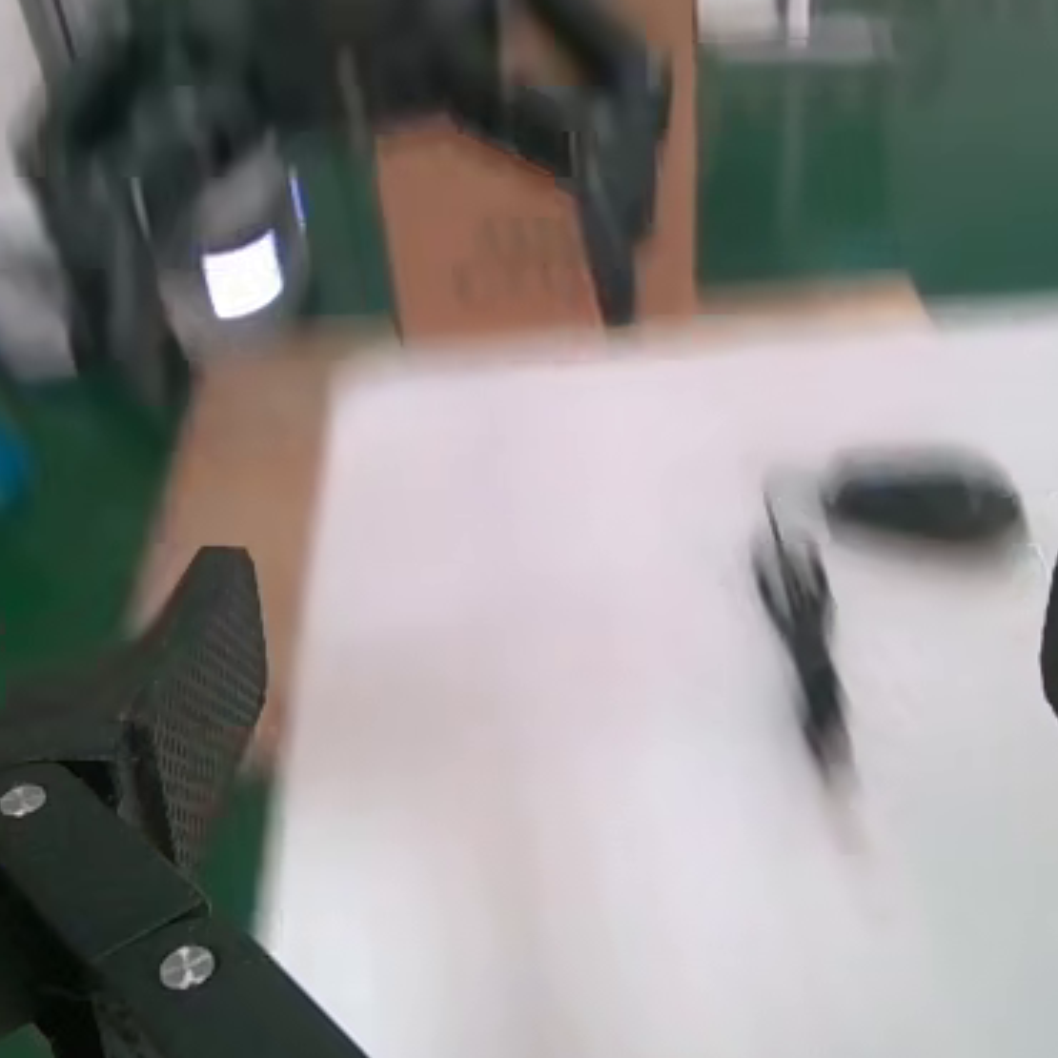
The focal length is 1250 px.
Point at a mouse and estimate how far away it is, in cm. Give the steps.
Position in the image: (927, 496)
Edge pixels: (824, 497), (1019, 497)
Apparent size = 1019 - 824 = 195 px
Actual size: about 9.9 cm
Distance = focal length * actual size / apparent size = 1250 * 9.9 / 195 = 63.5 cm
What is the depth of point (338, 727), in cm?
54.0
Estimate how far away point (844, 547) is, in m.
0.635
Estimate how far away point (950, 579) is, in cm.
61.9
